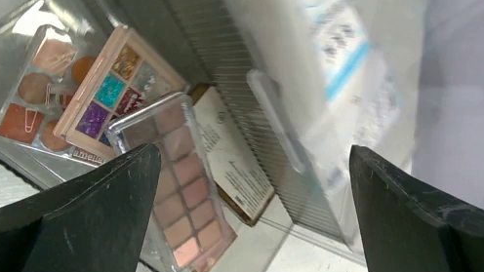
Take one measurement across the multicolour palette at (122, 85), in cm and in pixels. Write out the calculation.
Physical span ≈ 7.4 cm
Endpoints: (67, 141), (155, 53)
Span in the image = √((155 − 67)² + (141 − 53)²) = 124 px
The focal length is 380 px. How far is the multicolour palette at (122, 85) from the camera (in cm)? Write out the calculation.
Distance from the camera = focal length × physical span / span in the image = 380 × 7.4 / 124 = 22.7 cm
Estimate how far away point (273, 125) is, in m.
0.213
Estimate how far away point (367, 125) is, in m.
0.281
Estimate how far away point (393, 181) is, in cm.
10.3
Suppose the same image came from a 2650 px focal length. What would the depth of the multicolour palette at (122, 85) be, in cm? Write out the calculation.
Distance from the camera = focal length × physical span / span in the image = 2650 × 7.4 / 124 = 158.1 cm
